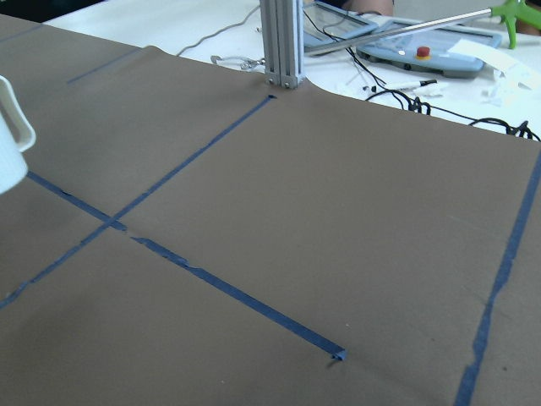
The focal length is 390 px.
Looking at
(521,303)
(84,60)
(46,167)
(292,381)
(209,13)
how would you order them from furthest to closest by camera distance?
(209,13) → (84,60) → (46,167) → (521,303) → (292,381)

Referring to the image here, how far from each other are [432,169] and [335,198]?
0.137 metres

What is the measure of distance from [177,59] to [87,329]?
2.023 feet

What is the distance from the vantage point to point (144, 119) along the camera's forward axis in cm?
64.1

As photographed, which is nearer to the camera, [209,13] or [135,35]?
[135,35]

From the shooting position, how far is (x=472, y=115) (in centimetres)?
76.9

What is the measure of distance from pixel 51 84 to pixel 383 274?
0.733 m

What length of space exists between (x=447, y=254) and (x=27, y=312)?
42.0cm

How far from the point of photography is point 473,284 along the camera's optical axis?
0.369m

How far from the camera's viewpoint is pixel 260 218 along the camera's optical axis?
45.4 cm

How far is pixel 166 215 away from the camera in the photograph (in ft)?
1.538

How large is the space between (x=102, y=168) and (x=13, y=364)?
0.280 m

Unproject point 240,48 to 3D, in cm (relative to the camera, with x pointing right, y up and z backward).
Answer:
(-8.8, 43.0, -109.8)

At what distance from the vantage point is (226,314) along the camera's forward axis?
363mm

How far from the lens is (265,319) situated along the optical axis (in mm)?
356

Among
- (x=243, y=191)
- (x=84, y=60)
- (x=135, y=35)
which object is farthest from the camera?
(x=135, y=35)

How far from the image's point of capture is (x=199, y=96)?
2.249 ft

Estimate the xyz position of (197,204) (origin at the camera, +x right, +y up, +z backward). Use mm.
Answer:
(-91, -3, -479)

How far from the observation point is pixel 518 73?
0.830 metres

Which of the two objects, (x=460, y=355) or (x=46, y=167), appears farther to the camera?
(x=46, y=167)

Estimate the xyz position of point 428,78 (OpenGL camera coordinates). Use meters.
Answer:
(0.355, 0.280, -0.886)

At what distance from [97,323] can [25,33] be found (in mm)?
984

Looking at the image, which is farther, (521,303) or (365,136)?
(365,136)
